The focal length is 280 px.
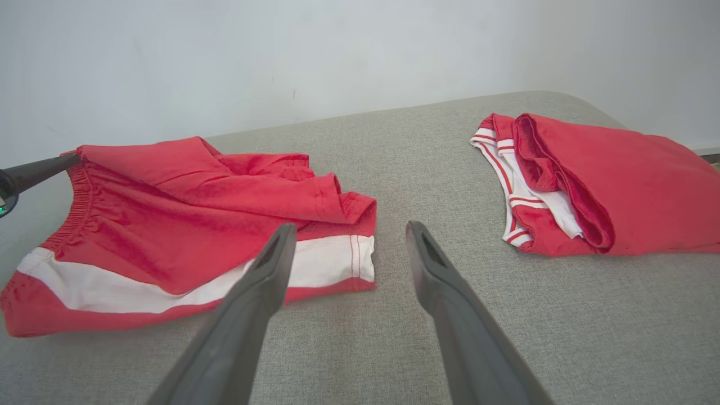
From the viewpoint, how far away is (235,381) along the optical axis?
0.198ft

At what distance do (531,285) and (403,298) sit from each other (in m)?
0.096

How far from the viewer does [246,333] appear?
0.067 metres

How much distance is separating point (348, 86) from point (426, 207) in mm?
416

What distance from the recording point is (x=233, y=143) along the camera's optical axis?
395 millimetres

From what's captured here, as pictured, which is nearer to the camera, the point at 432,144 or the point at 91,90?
the point at 432,144

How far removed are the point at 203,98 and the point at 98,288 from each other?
1.614ft

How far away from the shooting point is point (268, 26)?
49.0cm

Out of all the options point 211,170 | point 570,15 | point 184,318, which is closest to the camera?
point 184,318

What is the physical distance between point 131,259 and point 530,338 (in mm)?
332

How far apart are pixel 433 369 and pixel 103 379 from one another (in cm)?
23.3

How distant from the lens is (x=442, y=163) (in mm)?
301

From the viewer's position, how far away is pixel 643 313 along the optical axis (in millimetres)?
179

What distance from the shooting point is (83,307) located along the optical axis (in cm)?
20.2

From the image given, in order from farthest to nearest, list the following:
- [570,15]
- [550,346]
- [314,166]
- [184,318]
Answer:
[570,15], [314,166], [184,318], [550,346]

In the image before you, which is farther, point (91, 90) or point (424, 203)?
point (91, 90)

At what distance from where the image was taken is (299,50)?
0.518 m

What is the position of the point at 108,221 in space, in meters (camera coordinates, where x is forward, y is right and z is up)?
(0.264, -0.248, 0.001)

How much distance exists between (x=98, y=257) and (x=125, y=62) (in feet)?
1.633

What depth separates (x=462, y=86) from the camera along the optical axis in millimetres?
569

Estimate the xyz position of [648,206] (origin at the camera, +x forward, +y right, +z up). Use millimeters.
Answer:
(203, 224, 13)

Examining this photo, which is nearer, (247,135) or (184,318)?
(184,318)

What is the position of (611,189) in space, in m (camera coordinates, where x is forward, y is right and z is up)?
(0.210, 0.199, 0.026)
